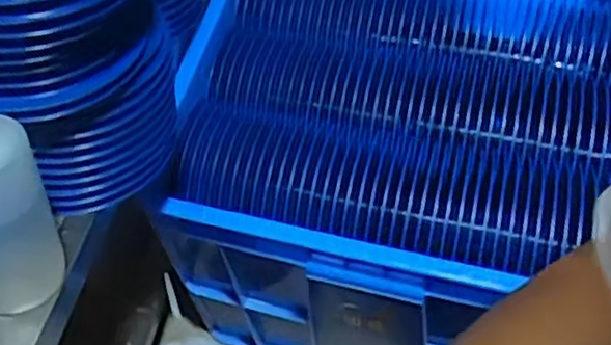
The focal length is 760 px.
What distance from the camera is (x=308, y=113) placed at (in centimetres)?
83.2

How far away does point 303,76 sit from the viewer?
836 millimetres

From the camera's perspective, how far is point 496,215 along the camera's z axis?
0.762 metres

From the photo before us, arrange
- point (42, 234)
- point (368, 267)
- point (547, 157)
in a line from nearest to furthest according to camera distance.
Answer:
point (42, 234) → point (368, 267) → point (547, 157)

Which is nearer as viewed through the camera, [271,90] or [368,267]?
[368,267]

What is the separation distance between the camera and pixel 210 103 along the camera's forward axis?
0.813 m

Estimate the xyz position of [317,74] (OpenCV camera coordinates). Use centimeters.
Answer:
(1.4, -10.8, 83.5)

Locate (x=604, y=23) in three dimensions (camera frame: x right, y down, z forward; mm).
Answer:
(326, -163, 836)

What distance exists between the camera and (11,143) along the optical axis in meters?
0.485

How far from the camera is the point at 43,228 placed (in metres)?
0.527

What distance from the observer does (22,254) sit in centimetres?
51.9

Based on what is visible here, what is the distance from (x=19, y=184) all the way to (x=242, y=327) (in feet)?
1.839

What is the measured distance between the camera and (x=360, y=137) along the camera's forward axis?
0.800 metres

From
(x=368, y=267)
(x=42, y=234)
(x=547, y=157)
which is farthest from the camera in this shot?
(x=547, y=157)

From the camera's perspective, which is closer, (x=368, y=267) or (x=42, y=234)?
(x=42, y=234)

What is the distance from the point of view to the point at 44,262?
1.770 ft

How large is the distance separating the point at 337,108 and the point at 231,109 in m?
0.116

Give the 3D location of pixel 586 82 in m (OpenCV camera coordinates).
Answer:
(0.295, -0.095, 0.810)

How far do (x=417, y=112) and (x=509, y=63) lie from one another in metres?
0.119

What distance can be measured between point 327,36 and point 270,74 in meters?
0.075

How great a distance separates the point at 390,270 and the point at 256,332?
1.152 ft

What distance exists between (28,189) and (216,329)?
1.832 ft
